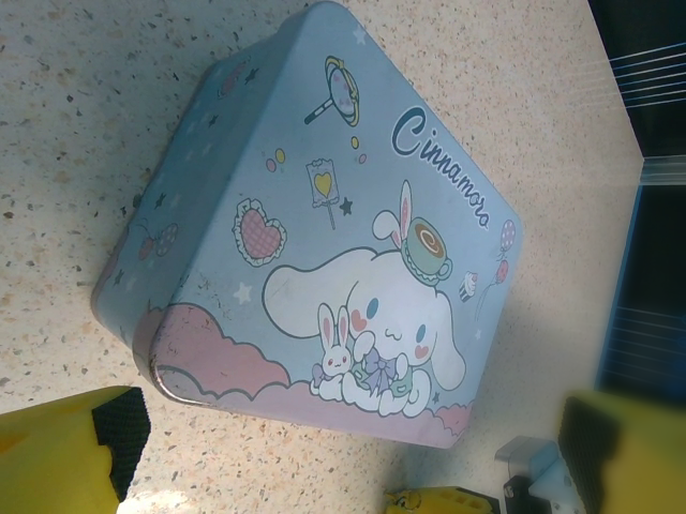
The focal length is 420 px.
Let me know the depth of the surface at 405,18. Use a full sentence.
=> The surface at 405,18 is at a depth of 10.3 inches.
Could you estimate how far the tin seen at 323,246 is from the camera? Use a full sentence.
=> The range from the camera to the tin seen at 323,246 is 5.4 inches.
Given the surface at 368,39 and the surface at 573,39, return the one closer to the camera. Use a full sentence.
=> Of the surface at 573,39 and the surface at 368,39, the one nearer the lens is the surface at 368,39.
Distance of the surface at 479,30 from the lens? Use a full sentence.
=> In this image, the depth of the surface at 479,30 is roughly 12.6 inches.
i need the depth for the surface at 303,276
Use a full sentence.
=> The surface at 303,276 is at a depth of 5.2 inches.
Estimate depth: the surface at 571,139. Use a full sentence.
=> The surface at 571,139 is at a depth of 18.6 inches.
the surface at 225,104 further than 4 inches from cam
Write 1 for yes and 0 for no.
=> 1
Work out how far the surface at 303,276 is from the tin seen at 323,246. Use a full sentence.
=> From the surface at 303,276 to the tin seen at 323,246 it is 0.5 inches.
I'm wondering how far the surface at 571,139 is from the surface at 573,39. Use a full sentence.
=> Going straight from the surface at 573,39 to the surface at 571,139 covers 4.2 inches.
